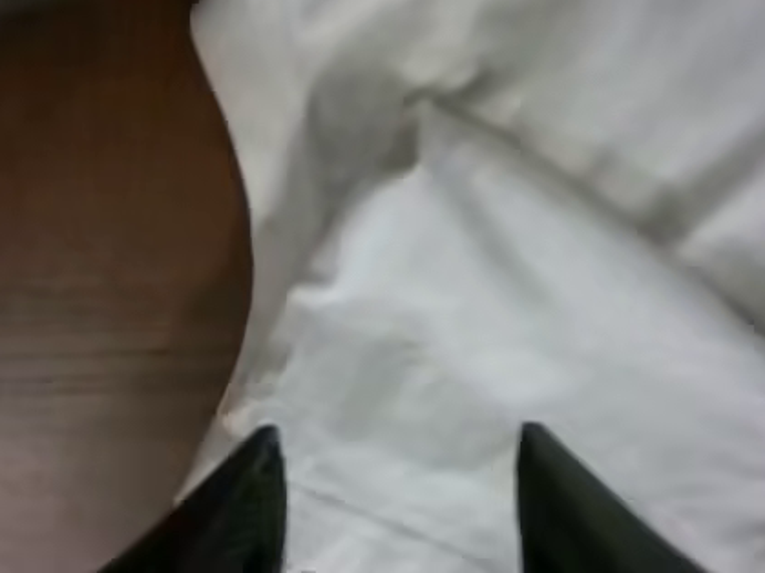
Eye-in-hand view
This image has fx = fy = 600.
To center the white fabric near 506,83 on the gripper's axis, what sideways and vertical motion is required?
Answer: 28 mm to the right / 41 mm up.
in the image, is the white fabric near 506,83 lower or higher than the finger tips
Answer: Higher.
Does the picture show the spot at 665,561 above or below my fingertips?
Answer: Below.
